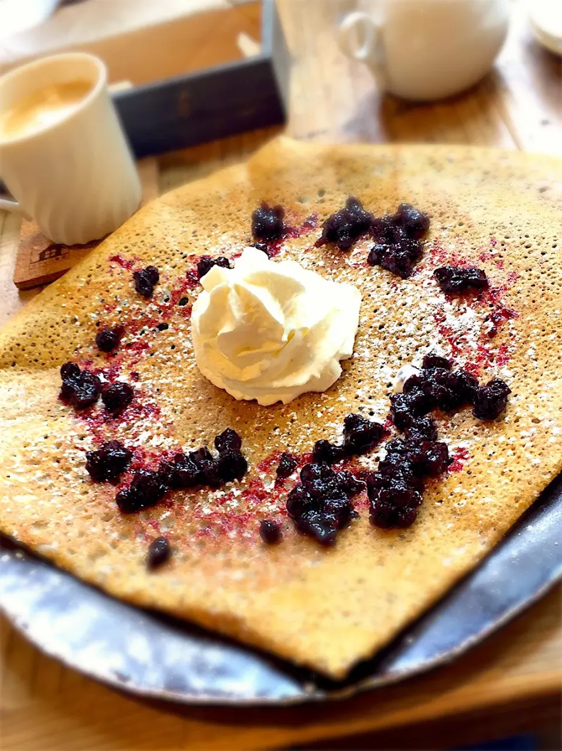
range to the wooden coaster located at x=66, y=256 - 60 centimetres.
